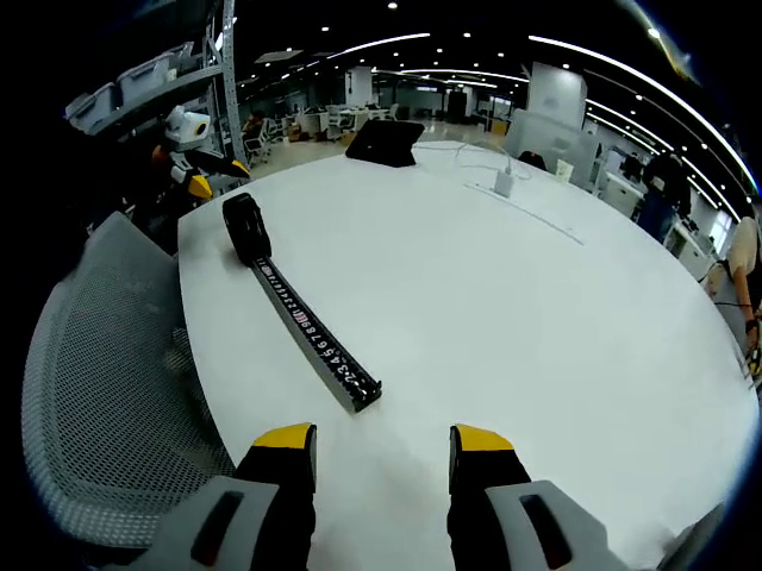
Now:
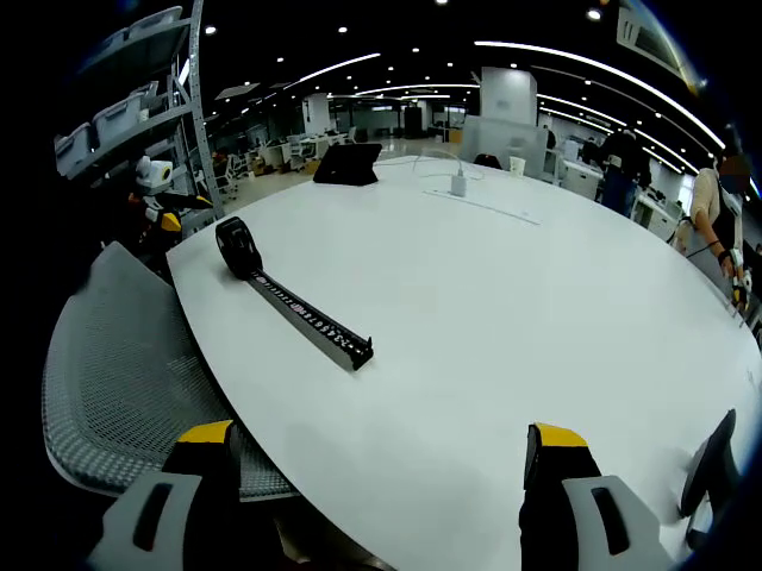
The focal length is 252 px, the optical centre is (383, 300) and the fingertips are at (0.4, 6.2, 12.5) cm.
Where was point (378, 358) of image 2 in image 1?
[383, 402]
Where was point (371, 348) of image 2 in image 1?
[379, 390]
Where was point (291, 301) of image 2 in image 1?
[294, 306]
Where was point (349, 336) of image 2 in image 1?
[356, 369]
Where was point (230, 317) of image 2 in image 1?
[230, 313]
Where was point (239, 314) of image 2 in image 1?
[240, 311]
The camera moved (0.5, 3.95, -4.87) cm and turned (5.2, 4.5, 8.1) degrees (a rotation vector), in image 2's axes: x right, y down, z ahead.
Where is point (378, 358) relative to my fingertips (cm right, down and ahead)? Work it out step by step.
Same point in image 1: (383, 402)
Lens distortion: small
Corrected for the turn = (383, 402) rotated by (-5.2, -4.5, -8.1) degrees = (379, 430)
Shift in y = 430 - 358 = 72 px
Pixels from centre = 430 - 300 = 130 px
Depth = (focal length * move down - pixels from centre * move ahead) / shift = (252 * 3.95 - 130 * (-4.87)) / 72 = (995.4 - (-633.1)) / 72 = 1628.5 / 72 = 22.6 cm
Right of the camera = (x - centre x) * depth / focal length = (378 - 383) * 22.6 / 252 = -0.4 cm
Down from the camera = (y - centre y) * depth / focal length = (358 - 300) * 22.6 / 252 = 5.2 cm
From the fingertips = (right, down, depth) - fingertips = (-0.4, 5.2, 22.6) - (0.4, 6.2, 12.5) = (-0.8, -1.0, 10.1) cm
Between the fingers? no
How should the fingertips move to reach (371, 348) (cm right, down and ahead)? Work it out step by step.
Same point in image 1: (379, 390)
Lens distortion: small
Corrected for the turn = (379, 390) rotated by (-5.2, -4.5, -8.1) degrees = (374, 418)
Shift in y = 418 - 348 = 70 px
Pixels from centre = 418 - 300 = 118 px
Depth = (focal length * move down - pixels from centre * move ahead) / shift = (252 * 3.95 - 118 * (-4.87)) / 70 = (995.4 - (-574.66)) / 70 = 1570.06 / 70 = 22.4 cm
Right of the camera = (x - centre x) * depth / focal length = (371 - 383) * 22.4 / 252 = -1.1 cm
Down from the camera = (y - centre y) * depth / focal length = (348 - 300) * 22.4 / 252 = 4.3 cm
From the fingertips = (right, down, depth) - fingertips = (-1.1, 4.3, 22.4) - (0.4, 6.2, 12.5) = (-1.5, -1.9, 9.9) cm
Between the fingers? no
